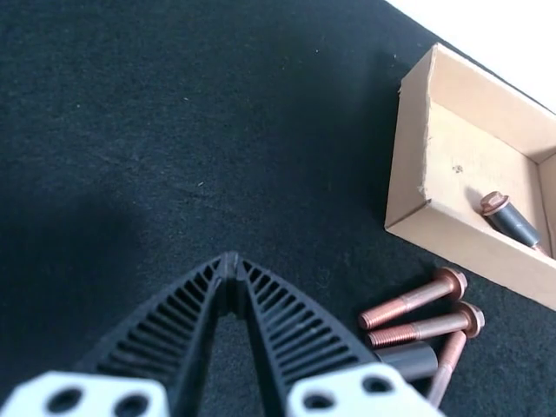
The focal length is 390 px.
(1) What's the depth of point (363,148) in this frame?
Solution: ~26.4 cm.
(2) Say the depth of the cardboard box located at (460,248).
Solution: ~23.4 cm.
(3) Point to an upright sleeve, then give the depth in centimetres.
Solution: No upright sleeve in view.
(4) Determine the distance from point (454,360) to point (13,133).
Solution: ~24.4 cm.
